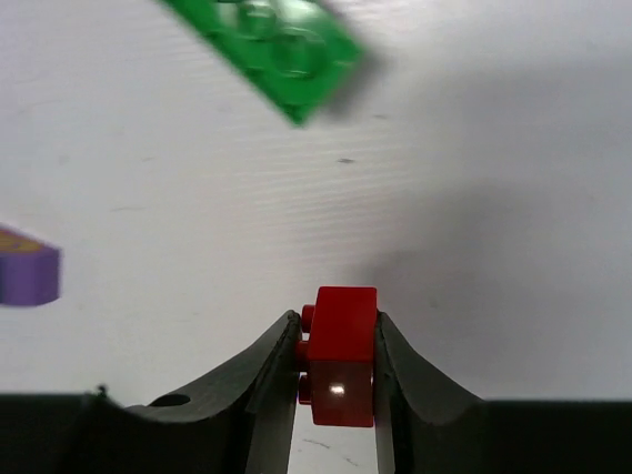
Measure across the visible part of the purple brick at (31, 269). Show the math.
True size ≈ 3.5 cm
Edges: (31, 237), (31, 305)
Apparent size = 305 − 237 = 68 px
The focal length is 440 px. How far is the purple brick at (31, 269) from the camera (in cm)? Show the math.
Depth = focal length × true size / apparent size = 440 × 3.5 / 68 = 22.6 cm
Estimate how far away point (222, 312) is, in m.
0.217
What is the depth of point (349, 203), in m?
0.182
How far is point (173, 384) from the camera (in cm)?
24.5
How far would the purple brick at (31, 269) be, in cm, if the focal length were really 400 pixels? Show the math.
Depth = focal length × true size / apparent size = 400 × 3.5 / 68 = 20.6 cm
